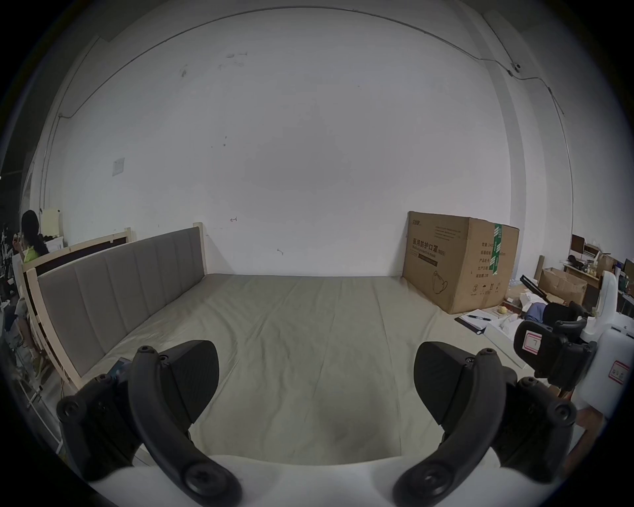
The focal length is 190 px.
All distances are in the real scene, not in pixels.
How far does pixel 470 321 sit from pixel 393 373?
0.55m

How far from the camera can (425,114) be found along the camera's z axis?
3.467 feet

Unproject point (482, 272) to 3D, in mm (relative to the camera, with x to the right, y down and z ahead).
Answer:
(860, 96, 729)

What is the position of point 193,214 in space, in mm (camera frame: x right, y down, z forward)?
(-923, -296, 1180)

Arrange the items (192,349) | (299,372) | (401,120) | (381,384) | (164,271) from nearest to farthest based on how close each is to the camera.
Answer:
(192,349) < (381,384) < (299,372) < (164,271) < (401,120)

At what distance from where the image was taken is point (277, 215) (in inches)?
48.21

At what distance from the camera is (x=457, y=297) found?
760 millimetres

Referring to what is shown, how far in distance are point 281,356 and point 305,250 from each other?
0.83m

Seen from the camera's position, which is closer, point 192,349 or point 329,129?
point 192,349

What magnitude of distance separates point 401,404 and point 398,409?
0.066 feet

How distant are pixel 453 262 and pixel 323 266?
0.84m

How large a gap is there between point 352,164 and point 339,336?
1.06 metres

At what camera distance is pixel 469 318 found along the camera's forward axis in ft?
2.28

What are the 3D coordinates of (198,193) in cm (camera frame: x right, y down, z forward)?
(-86.2, -44.4, 114.8)

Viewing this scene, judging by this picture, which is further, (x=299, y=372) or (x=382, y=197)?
(x=382, y=197)

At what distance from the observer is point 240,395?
0.37 m

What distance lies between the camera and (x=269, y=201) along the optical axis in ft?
3.94

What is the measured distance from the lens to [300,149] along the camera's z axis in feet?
3.70

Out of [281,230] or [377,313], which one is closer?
[377,313]

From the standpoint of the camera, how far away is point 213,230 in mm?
1218

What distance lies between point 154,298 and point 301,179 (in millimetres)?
1118

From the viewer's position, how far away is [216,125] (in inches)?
40.67

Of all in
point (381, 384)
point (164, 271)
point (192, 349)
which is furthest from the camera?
point (164, 271)
